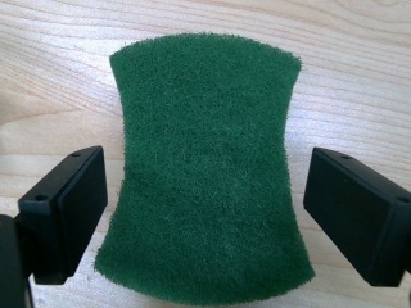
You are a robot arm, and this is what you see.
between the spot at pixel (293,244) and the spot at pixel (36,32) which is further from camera spot at pixel (36,32)
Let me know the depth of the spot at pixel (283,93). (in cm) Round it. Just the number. 11
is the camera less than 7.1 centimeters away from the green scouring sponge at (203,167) no
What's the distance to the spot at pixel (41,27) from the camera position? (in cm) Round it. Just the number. 13
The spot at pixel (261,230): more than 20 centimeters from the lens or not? no
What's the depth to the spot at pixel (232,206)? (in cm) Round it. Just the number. 10
